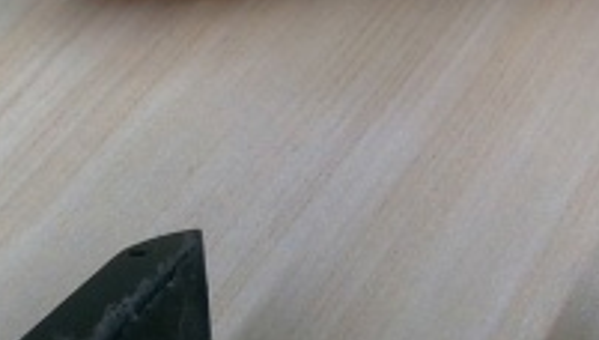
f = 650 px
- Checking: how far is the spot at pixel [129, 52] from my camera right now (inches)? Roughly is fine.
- 6 inches
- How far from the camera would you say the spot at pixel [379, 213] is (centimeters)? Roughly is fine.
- 12 centimeters
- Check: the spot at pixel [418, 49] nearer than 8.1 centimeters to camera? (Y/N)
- N
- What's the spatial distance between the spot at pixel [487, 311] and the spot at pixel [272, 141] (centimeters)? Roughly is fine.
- 5 centimeters
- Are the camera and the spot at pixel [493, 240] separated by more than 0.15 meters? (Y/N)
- N
